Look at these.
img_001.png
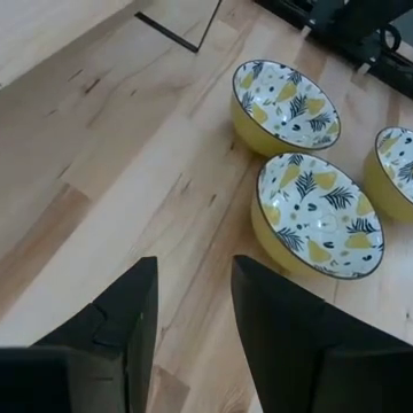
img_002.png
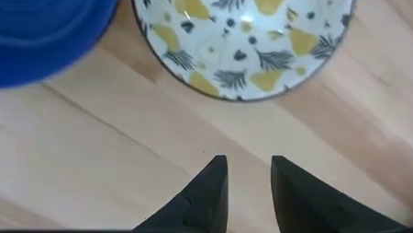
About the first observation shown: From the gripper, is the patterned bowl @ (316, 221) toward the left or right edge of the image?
right

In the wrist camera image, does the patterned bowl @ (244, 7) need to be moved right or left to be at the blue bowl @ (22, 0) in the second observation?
left

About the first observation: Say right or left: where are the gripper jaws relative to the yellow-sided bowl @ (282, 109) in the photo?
left

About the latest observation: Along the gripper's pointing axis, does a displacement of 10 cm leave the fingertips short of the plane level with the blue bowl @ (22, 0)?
no

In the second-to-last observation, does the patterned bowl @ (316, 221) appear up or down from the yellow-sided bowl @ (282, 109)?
down

